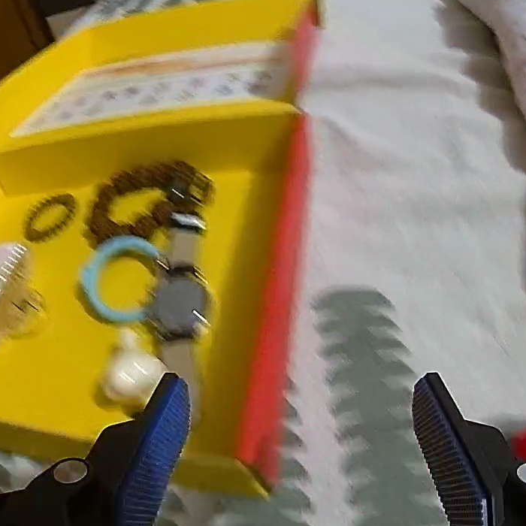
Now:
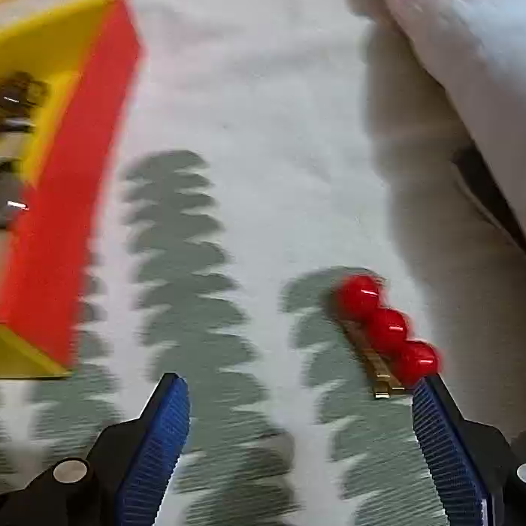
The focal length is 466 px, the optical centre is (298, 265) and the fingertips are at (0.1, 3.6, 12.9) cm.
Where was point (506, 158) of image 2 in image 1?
out of view
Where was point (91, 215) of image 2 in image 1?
[286, 341]
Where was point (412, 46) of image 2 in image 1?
out of view
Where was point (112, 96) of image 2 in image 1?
[298, 219]
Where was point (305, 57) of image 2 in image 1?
[472, 207]
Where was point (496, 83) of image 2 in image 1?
out of view
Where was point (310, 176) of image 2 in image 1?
[481, 329]
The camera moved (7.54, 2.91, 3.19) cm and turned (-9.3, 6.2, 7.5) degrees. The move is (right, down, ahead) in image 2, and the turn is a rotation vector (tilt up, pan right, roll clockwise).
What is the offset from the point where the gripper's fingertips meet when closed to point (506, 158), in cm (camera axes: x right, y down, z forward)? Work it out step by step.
In image 1: out of view, so can't triangulate
Depth by eye ≈ 18.3 cm
Right of the camera ≈ 9.0 cm
Down from the camera ≈ -4.6 cm
From the fingertips = (right, down, depth) - fingertips = (9.0, -4.6, 18.3) - (0.1, 3.6, 12.9) = (8.9, -8.2, 5.4) cm
Is that point where the fingertips would close? no
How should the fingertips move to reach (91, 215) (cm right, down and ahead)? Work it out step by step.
In image 1: (286, 341)
Lens distortion: too large to triangulate
Depth by eye ≈ 21.9 cm
Right of the camera ≈ -10.5 cm
Down from the camera ≈ -2.6 cm
From the fingertips = (right, down, depth) - fingertips = (-10.5, -2.6, 21.9) - (0.1, 3.6, 12.9) = (-10.6, -6.2, 9.0) cm
Is that point where the fingertips would close? no
